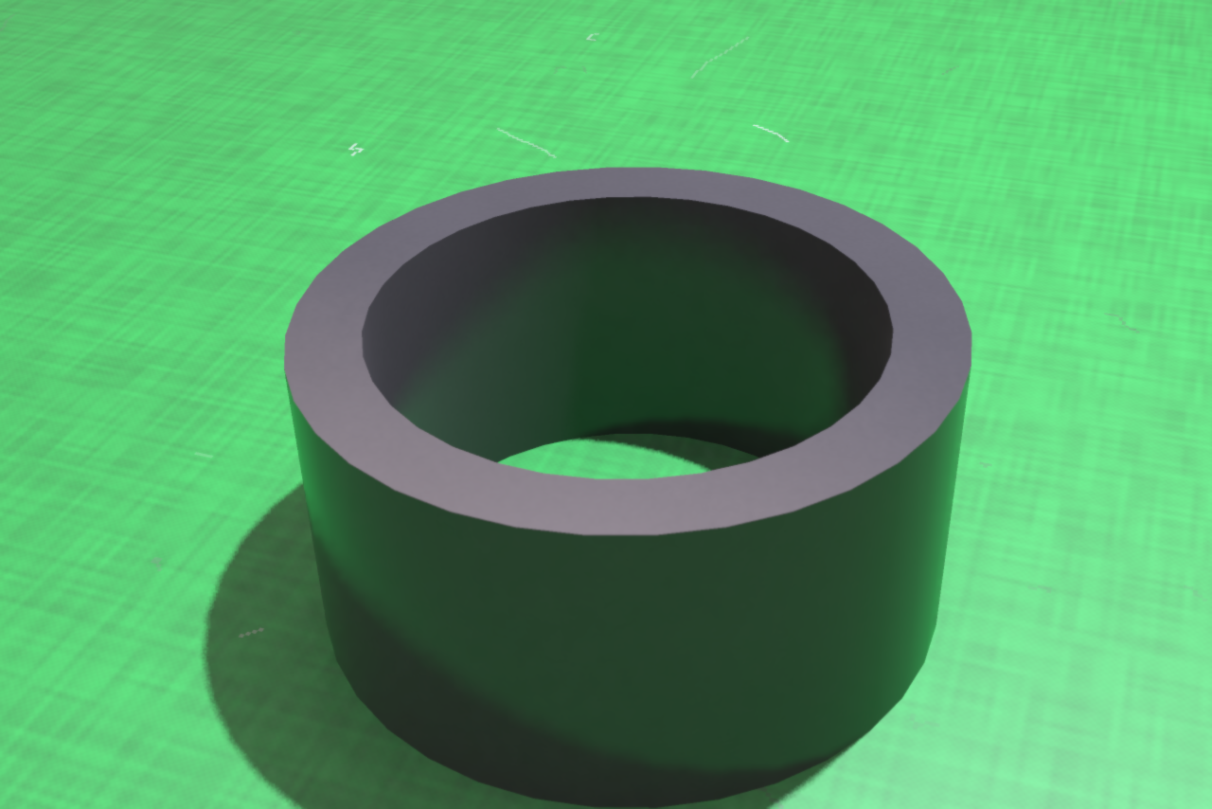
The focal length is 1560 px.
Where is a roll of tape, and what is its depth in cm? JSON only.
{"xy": [630, 578], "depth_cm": 18.9}
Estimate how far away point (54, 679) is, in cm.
23.5
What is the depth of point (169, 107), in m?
0.406
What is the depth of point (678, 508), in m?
0.189
